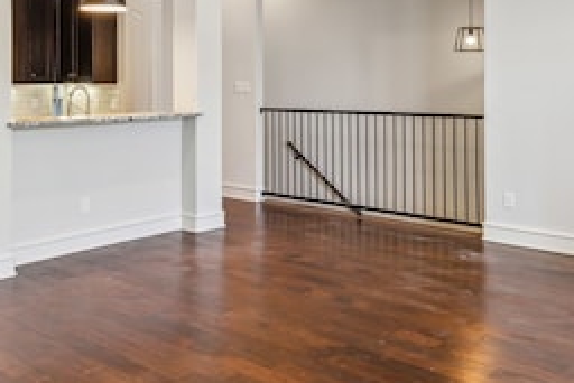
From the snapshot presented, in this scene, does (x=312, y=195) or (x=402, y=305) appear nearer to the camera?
(x=402, y=305)

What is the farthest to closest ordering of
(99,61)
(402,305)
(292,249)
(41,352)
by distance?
(99,61) > (292,249) > (402,305) > (41,352)

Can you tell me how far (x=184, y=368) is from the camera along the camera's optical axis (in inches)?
136

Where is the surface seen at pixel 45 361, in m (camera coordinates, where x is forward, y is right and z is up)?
(3.48, -1.22, -0.84)

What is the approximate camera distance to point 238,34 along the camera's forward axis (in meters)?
7.77

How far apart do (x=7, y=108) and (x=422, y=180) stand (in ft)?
16.4

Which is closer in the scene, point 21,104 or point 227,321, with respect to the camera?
point 227,321

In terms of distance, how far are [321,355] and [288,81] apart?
5.77 metres

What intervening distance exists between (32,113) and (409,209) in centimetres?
453

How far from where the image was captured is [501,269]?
5.39m

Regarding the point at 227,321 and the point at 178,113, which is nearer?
the point at 227,321

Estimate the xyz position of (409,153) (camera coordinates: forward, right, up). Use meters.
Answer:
(8.14, 1.39, 0.48)

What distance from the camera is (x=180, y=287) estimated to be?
473 cm

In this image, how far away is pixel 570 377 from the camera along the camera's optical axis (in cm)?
353

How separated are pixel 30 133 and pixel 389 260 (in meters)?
2.97

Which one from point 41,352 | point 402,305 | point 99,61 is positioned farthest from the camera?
point 99,61

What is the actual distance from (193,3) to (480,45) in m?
3.18

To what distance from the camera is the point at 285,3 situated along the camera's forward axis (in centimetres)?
883

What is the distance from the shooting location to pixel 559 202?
19.3 feet

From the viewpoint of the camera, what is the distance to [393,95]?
8.17 m

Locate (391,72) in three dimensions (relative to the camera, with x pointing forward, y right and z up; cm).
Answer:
(814, 121, 143)

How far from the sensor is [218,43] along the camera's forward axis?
636 cm

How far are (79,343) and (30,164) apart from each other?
196 centimetres
